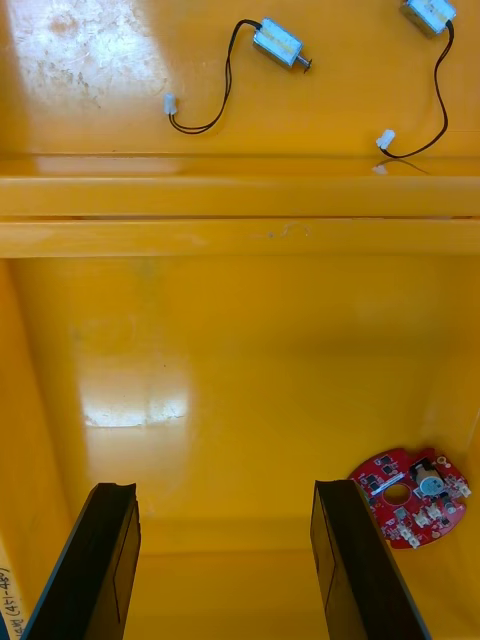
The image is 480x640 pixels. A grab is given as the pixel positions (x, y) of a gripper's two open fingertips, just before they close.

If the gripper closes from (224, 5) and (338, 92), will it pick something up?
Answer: Yes

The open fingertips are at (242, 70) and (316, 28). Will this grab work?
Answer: Yes

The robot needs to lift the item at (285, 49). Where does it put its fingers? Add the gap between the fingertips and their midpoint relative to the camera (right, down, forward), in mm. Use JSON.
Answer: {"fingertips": [[266, 86], [303, 11]], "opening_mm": 34, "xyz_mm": [25, -122, 182]}

